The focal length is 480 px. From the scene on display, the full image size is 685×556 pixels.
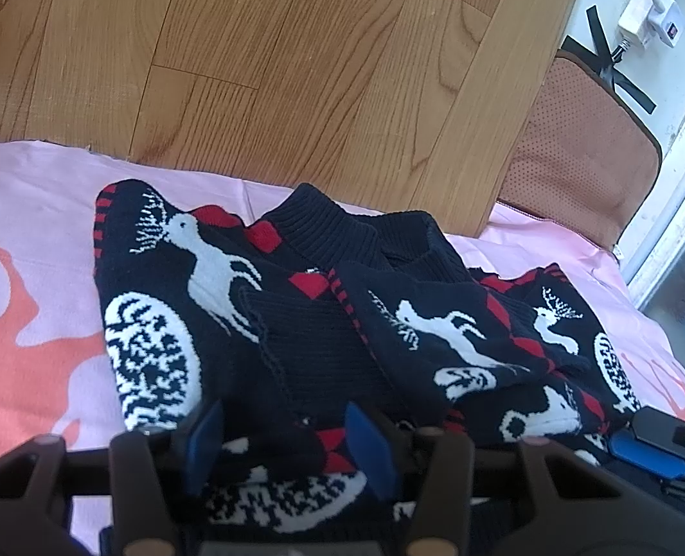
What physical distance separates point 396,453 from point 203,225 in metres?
0.195

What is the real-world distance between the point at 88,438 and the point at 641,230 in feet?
2.705

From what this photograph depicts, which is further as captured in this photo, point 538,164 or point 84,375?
point 538,164

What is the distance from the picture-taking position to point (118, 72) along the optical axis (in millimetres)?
321

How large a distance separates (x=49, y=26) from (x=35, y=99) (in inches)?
2.37

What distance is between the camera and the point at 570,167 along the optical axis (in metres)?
0.550

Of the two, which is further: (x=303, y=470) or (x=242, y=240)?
(x=242, y=240)

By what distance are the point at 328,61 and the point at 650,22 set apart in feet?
1.305

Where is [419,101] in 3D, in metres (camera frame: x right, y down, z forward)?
(0.075, -0.166, 0.433)

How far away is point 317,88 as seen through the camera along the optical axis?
392 mm

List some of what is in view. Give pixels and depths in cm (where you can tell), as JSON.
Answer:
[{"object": "sweater", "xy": [279, 345]}, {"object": "wooden floor", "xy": [214, 18], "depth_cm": 32.7}]

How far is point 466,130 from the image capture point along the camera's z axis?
0.469 m

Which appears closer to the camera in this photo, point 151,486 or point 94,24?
point 151,486

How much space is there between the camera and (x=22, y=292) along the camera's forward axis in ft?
0.608

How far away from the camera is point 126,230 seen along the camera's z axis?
208 millimetres

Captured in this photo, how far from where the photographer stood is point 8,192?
0.244 m

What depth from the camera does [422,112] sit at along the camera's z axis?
44.1 centimetres

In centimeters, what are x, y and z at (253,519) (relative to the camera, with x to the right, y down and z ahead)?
(-2.8, 8.0, 14.4)
